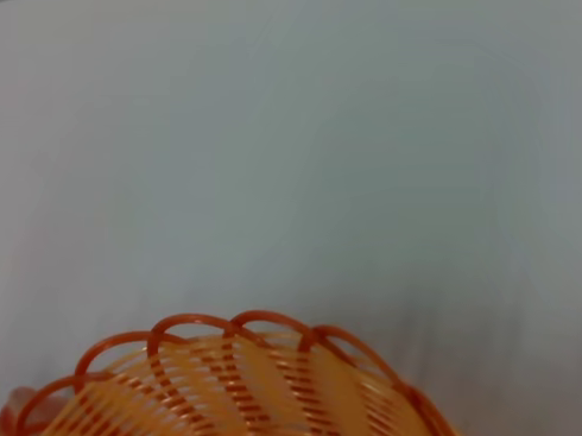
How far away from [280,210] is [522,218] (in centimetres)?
11.2

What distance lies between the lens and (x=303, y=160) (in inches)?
13.15

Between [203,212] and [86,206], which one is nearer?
[203,212]

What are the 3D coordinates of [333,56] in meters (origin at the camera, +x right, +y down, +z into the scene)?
(0.021, -0.079, 0.350)

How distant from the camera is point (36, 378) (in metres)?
0.378

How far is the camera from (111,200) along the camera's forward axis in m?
0.402

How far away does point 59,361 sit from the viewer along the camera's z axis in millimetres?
372

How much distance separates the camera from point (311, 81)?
1.153 ft

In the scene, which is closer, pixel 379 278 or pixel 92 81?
pixel 379 278

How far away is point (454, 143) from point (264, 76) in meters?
0.122

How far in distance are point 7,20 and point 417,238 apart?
0.407 meters

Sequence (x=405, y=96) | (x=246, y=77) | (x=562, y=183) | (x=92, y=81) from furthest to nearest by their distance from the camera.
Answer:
1. (x=92, y=81)
2. (x=246, y=77)
3. (x=405, y=96)
4. (x=562, y=183)

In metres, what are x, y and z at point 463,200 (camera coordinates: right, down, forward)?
(0.068, -0.007, 0.278)

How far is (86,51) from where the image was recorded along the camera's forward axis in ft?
1.563

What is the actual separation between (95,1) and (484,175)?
12.85 inches

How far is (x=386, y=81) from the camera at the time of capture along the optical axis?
0.324 m

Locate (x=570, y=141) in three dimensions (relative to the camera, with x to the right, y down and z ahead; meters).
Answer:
(0.104, -0.028, 0.263)

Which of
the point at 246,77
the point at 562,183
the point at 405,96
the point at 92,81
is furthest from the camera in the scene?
the point at 92,81

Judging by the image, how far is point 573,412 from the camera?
0.227 metres

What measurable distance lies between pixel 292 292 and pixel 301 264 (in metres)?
0.013

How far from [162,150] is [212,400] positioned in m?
0.161

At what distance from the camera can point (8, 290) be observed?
16.57 inches

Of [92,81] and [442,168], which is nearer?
[442,168]
